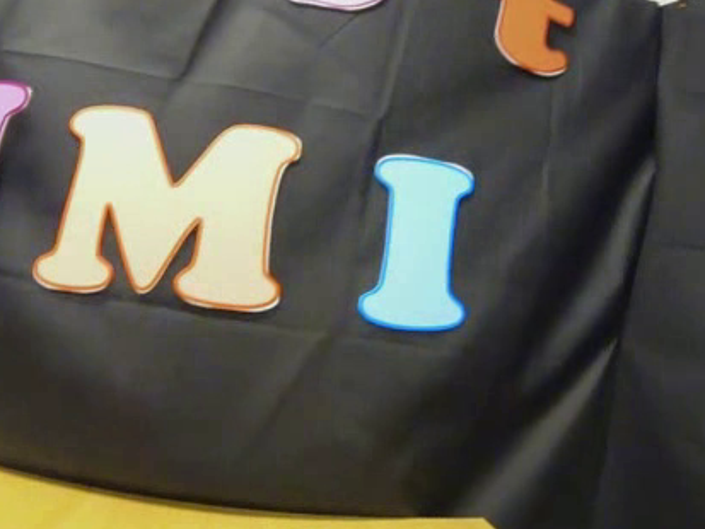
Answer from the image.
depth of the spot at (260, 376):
765 millimetres
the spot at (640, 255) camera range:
989 millimetres
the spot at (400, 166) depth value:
843 millimetres
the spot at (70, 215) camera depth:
715 millimetres
